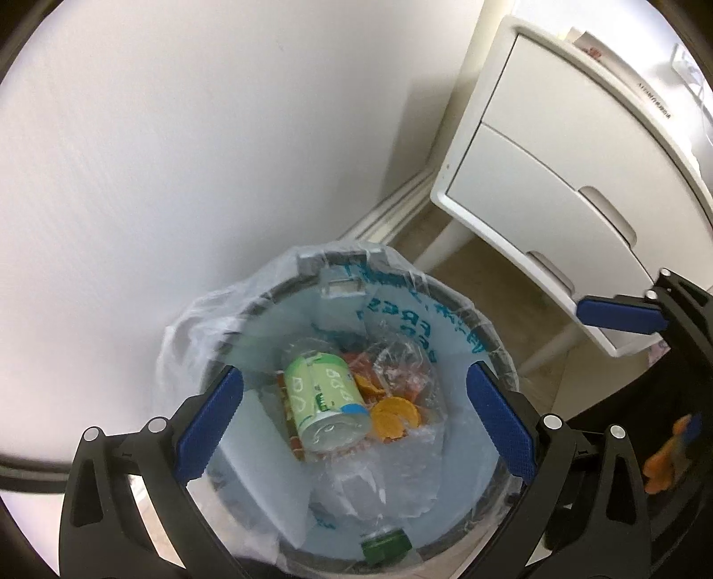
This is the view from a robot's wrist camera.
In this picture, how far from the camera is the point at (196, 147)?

around 5.8 in

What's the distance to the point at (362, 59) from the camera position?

around 8.0 in

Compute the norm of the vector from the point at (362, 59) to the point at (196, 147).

around 7.3 in

